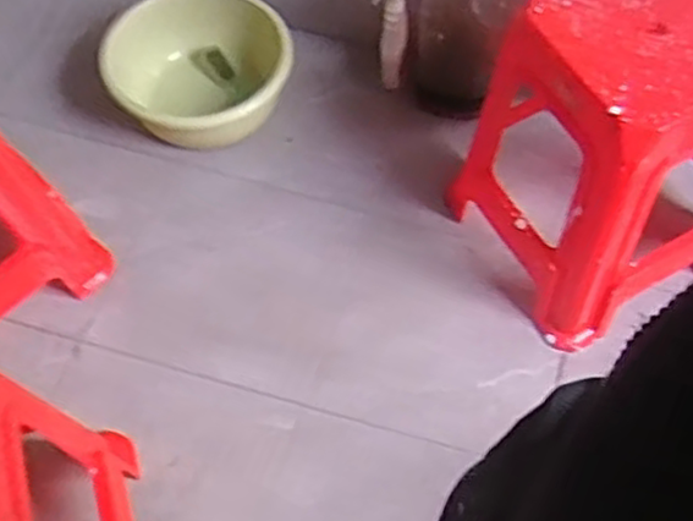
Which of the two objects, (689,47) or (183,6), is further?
(183,6)

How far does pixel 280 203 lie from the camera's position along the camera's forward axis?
5.199 feet

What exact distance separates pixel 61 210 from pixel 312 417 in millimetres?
552

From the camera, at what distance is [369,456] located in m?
1.355

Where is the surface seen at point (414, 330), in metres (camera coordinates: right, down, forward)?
(0.118, 0.121, 1.464)

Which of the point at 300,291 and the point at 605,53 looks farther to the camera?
the point at 300,291

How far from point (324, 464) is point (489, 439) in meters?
0.267

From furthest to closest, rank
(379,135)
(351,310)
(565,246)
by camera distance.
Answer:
(379,135) > (351,310) > (565,246)

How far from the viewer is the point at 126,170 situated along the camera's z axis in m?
1.649

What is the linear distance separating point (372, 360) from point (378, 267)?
0.184 meters

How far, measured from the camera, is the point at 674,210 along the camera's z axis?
166.6 cm

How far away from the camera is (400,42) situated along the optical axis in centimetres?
165.3

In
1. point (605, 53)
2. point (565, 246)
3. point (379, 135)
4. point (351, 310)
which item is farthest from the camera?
point (379, 135)

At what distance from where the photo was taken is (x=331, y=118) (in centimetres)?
166.6

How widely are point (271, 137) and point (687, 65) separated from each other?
2.561 feet

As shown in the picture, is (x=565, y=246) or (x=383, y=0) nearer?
(x=565, y=246)

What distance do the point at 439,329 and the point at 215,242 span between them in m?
0.429

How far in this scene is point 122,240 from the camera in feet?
5.218

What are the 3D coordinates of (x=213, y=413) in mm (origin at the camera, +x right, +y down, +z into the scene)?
(-216, 250, 1408)

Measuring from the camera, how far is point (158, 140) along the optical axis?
166.0 cm

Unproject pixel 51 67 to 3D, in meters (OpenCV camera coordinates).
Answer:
(-0.618, -0.404, 1.903)

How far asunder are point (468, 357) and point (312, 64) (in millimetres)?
658

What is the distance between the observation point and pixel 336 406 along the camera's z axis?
1.399m
